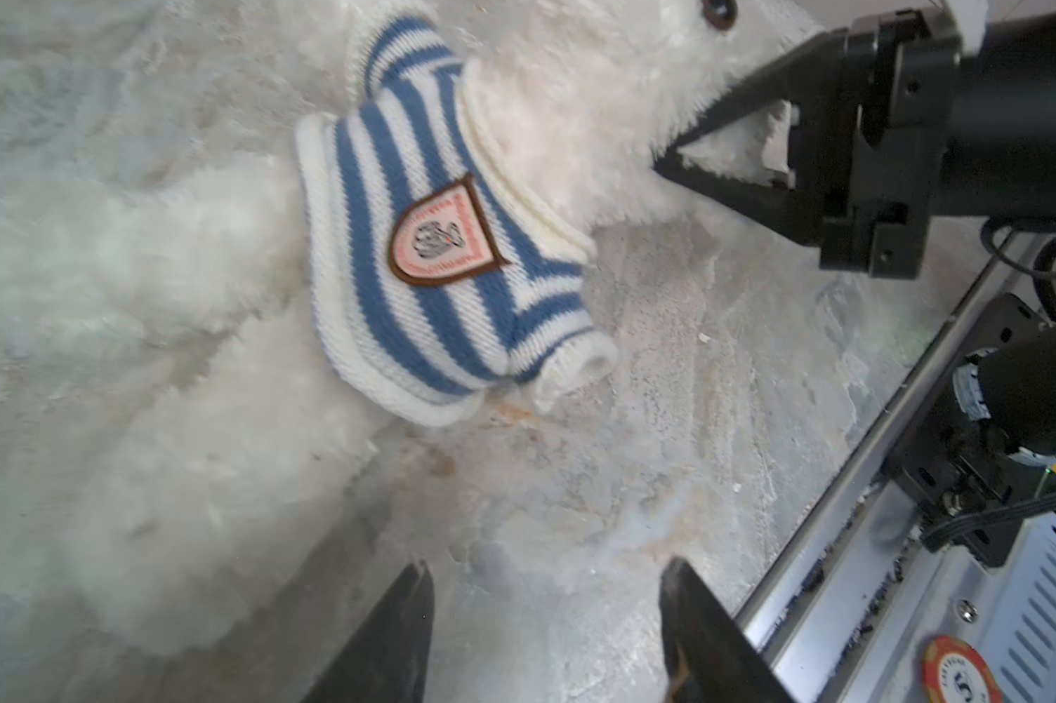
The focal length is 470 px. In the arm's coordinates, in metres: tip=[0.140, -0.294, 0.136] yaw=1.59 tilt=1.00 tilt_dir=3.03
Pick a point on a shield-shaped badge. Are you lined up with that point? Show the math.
Shield-shaped badge: pixel (440, 236)
Spot straight below the gripper: (478, 599)
Offset right in the picture ≈ -0.029 m
Offset up in the picture ≈ 0.098 m
Picture right, in the arm's axes = (cos(yaw), sin(yaw)) = (cos(1.59), sin(1.59)) = (-0.019, 1.000)
Picture up, in the arm's axes = (-sin(yaw), cos(yaw)) = (-1.000, -0.019)
Move = offset right × picture right + offset up × picture up = -0.029 × (-0.019, 1.000) + 0.098 × (-1.000, -0.019) = (-0.097, -0.031) m
Target = tip + move = (0.140, -0.294) + (-0.097, -0.031) = (0.043, -0.325) m
Length of the move = √((-0.097)² + (-0.031)²) = 0.102 m
Lined up (within 0.02 m)? 0.102 ≥ 0.02, so no
